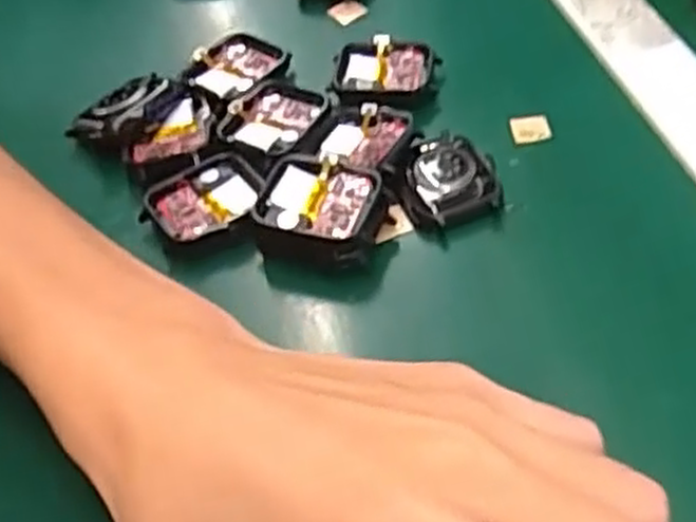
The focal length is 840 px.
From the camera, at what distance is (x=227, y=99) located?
0.37 metres

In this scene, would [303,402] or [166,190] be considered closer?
[303,402]

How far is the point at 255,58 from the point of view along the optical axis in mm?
392

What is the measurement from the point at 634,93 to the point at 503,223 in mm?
104

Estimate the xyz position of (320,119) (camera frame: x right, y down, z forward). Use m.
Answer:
(-0.010, -0.059, 0.360)

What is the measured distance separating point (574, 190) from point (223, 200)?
140mm

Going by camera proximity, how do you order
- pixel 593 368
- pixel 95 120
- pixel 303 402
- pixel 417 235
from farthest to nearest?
pixel 95 120 > pixel 417 235 > pixel 593 368 > pixel 303 402

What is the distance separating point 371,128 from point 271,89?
0.05 metres

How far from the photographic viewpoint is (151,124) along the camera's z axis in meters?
0.36

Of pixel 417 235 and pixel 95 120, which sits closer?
pixel 417 235

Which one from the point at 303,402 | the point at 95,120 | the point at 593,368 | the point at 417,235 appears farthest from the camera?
the point at 95,120

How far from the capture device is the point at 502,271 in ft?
1.03

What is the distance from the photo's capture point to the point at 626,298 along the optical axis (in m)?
0.29

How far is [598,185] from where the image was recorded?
13.08 inches

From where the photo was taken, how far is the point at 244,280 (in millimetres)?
334

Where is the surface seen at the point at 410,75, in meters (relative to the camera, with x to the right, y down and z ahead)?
(0.029, -0.083, 0.378)

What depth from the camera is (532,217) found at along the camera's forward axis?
32.4 centimetres

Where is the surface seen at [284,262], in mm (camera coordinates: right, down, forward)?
(-23, 1, 321)

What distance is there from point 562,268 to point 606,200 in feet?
0.13

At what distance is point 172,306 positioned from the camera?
9.65 inches

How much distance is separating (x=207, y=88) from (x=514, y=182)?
0.14 meters

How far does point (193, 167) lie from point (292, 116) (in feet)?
0.17
